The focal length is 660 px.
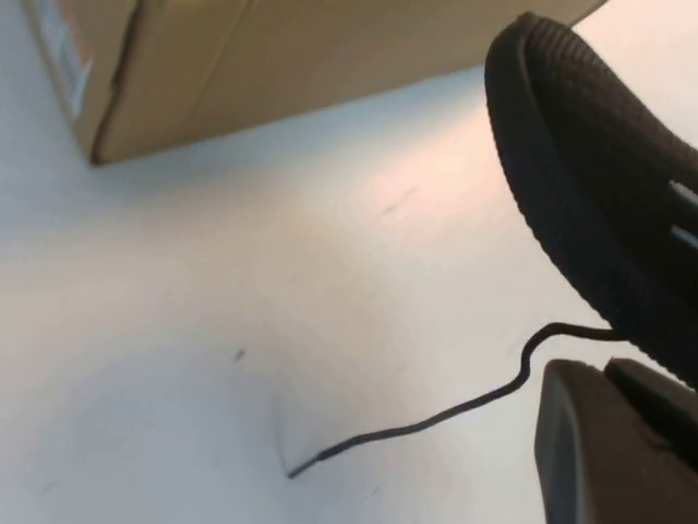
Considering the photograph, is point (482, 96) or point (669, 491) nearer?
point (669, 491)

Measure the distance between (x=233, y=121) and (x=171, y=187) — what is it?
4.4cm

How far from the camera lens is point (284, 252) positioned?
1.118ft

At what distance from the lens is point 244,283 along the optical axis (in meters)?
0.327

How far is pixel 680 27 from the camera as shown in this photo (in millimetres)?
544

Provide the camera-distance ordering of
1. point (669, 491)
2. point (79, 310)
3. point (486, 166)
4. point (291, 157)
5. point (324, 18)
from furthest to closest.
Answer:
point (486, 166)
point (291, 157)
point (79, 310)
point (324, 18)
point (669, 491)

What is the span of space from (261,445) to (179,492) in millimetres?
42

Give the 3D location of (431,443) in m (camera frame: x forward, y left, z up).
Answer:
(0.352, -0.046, -0.088)

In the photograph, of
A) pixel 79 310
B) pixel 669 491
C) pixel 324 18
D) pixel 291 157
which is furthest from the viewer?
pixel 291 157

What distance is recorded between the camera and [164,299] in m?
0.307

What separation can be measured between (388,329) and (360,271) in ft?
0.115

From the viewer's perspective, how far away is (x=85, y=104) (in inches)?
10.21

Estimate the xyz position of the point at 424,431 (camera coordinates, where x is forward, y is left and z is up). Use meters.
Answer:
(0.352, -0.043, -0.082)

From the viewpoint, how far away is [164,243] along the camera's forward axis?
31.4 cm

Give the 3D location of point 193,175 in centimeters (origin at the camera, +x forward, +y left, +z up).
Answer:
(32.8, 7.5, 5.0)

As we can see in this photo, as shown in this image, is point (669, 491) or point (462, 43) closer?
point (669, 491)

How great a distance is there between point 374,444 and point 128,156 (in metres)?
0.185

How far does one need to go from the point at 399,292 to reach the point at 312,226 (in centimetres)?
6.1

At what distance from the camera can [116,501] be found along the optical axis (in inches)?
10.97

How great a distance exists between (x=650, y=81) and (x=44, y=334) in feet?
1.514

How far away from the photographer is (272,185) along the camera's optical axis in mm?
347

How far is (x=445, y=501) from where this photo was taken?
1.138 ft

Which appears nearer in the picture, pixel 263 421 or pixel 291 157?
pixel 263 421
